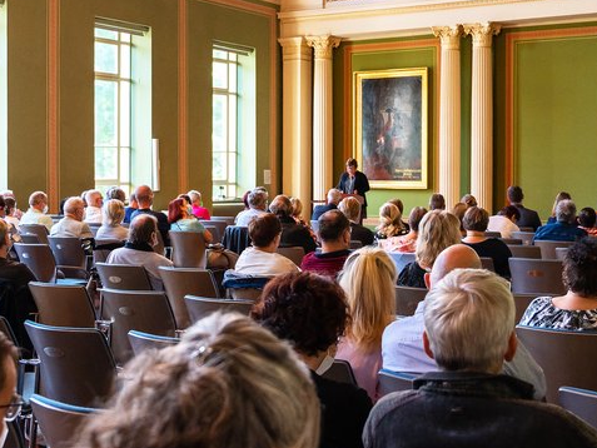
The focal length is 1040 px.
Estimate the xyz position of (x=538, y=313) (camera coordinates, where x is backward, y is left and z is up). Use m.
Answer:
(-4.10, -0.95, -0.36)

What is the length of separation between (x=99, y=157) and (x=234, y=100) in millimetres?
3181

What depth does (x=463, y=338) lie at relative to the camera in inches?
89.2

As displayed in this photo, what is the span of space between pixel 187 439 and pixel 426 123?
53.2 feet

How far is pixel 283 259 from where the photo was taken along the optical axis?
5887 millimetres

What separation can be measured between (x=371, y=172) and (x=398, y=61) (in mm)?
1883

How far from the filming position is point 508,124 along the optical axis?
1651 centimetres

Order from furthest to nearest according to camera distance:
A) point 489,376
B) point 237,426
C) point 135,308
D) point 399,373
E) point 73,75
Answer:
point 73,75, point 135,308, point 399,373, point 489,376, point 237,426

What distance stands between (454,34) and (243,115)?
379cm

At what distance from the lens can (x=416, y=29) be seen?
16.5 m

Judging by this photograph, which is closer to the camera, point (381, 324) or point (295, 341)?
point (295, 341)

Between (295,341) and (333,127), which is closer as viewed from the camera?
(295,341)

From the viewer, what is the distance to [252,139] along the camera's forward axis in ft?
57.4

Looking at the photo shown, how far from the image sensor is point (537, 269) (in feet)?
21.7

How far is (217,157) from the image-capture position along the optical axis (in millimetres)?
17223

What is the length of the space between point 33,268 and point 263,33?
10203mm

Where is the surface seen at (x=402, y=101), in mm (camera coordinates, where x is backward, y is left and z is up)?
(-17258, -1724, 2021)

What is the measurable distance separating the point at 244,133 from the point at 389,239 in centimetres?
1025

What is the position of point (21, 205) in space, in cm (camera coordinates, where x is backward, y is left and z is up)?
(-1357, 362, 24)

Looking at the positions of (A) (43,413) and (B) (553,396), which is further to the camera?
(B) (553,396)

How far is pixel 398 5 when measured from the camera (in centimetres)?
1651

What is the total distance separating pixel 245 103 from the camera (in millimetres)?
17554

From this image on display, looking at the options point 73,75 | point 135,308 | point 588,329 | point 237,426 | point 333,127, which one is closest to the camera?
point 237,426
